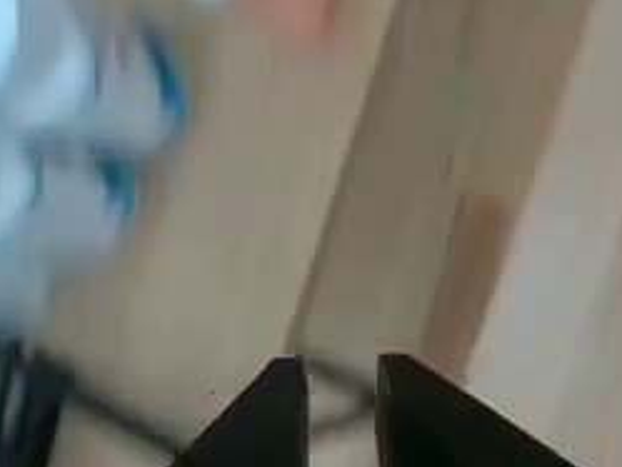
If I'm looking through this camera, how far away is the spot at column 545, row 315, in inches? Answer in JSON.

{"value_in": 15.0}

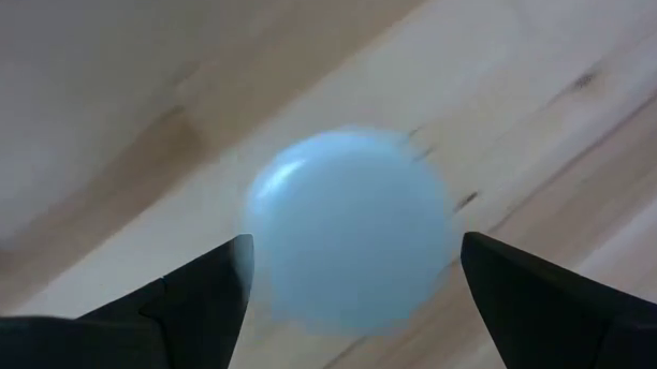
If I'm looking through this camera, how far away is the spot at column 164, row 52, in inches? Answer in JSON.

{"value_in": 6.3}

